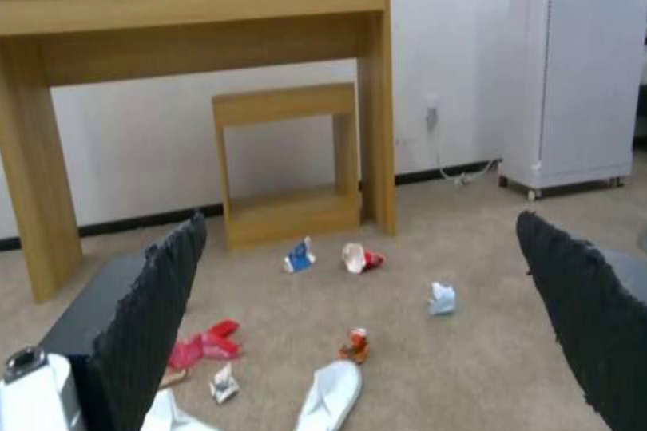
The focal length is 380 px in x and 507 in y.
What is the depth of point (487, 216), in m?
1.72
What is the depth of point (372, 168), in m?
1.72
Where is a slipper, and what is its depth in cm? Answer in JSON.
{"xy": [326, 413], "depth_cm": 78.1}
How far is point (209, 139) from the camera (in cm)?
197.3
